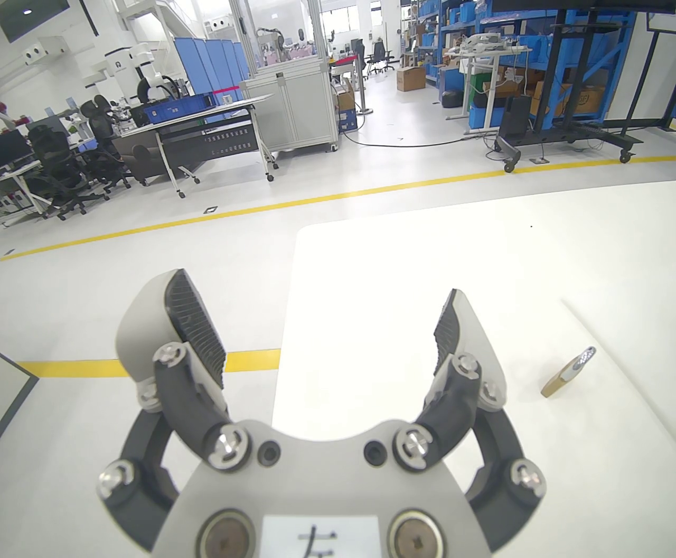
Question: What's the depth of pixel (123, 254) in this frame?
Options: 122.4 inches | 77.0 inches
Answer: 77.0 inches

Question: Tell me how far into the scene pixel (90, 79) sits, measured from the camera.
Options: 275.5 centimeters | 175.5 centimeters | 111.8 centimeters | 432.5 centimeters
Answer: 275.5 centimeters

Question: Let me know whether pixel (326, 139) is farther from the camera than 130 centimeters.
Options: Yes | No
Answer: Yes

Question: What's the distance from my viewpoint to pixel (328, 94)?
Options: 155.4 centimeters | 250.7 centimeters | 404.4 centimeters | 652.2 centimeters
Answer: 250.7 centimeters

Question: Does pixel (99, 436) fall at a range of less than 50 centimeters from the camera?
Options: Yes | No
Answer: No

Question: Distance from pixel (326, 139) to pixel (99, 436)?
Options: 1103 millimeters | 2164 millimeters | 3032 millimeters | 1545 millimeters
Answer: 3032 millimeters

